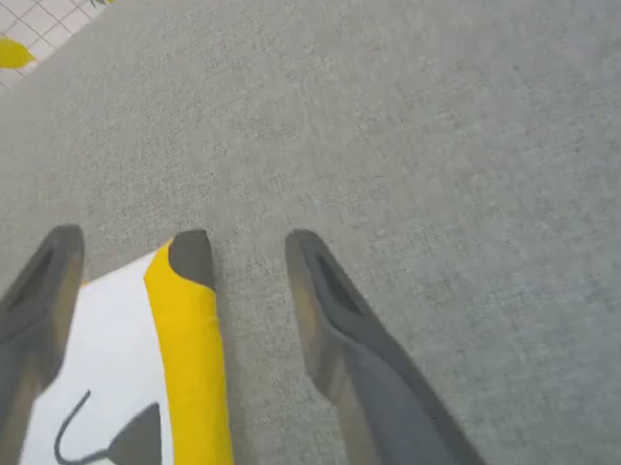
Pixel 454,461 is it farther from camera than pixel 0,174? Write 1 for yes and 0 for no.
0
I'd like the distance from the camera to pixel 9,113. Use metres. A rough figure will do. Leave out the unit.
0.35
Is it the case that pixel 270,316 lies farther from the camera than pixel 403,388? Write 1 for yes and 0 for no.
1
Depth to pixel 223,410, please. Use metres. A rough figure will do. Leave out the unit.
0.16
